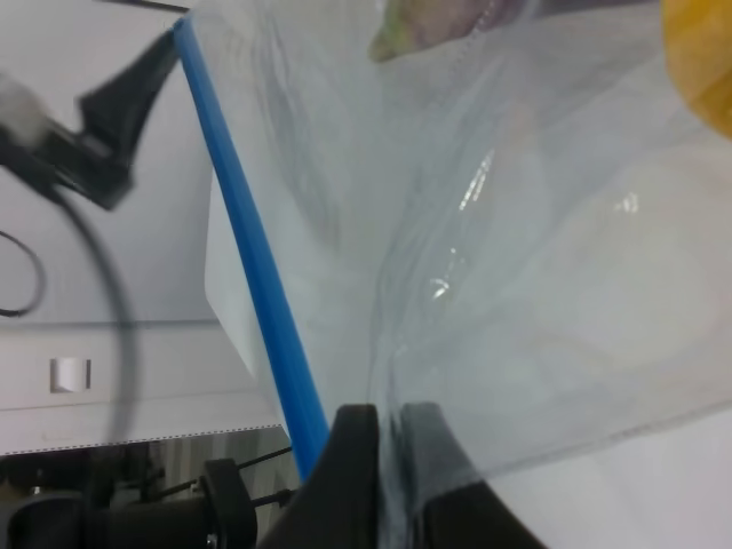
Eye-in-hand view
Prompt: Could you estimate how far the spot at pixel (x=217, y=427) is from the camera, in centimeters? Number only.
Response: 148.2

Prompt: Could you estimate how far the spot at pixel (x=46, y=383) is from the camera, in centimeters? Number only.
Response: 134.4

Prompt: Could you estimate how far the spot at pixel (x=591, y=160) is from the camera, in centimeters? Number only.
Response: 27.5

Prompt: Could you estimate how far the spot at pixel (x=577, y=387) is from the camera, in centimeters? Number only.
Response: 27.0

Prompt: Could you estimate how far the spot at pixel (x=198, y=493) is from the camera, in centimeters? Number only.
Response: 63.3

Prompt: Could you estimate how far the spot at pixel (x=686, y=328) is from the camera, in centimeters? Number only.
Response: 23.9

